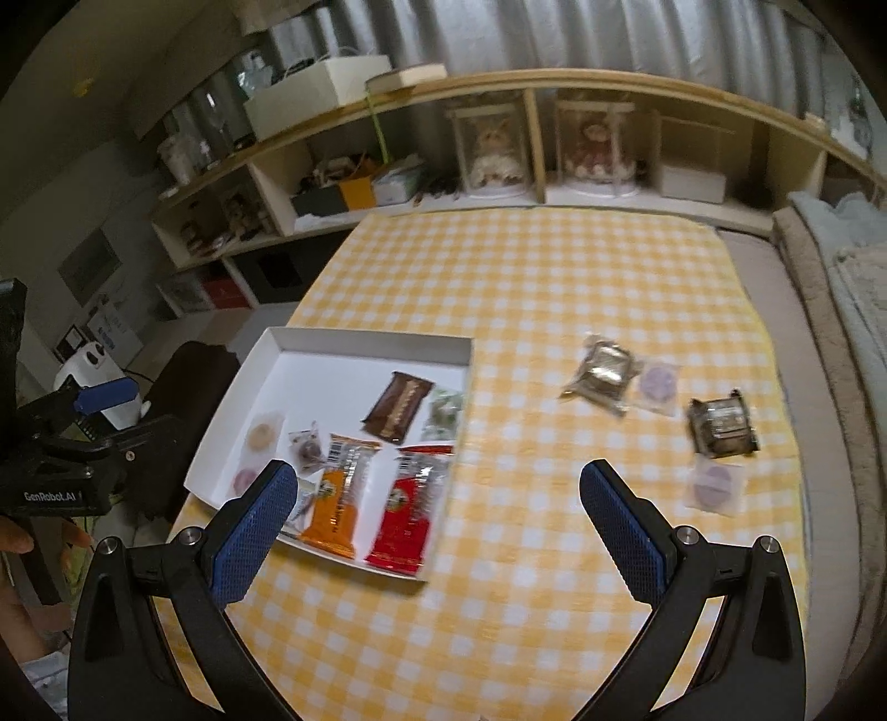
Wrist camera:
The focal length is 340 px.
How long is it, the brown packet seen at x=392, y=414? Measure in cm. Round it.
About 8 cm
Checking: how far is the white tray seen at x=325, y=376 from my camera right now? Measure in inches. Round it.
About 18 in
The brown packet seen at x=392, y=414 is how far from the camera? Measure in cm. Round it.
About 39 cm
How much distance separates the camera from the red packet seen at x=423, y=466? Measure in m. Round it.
About 0.32 m
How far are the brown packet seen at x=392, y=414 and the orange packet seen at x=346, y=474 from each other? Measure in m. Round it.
About 0.09 m
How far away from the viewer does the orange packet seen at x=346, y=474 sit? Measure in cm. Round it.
About 33 cm
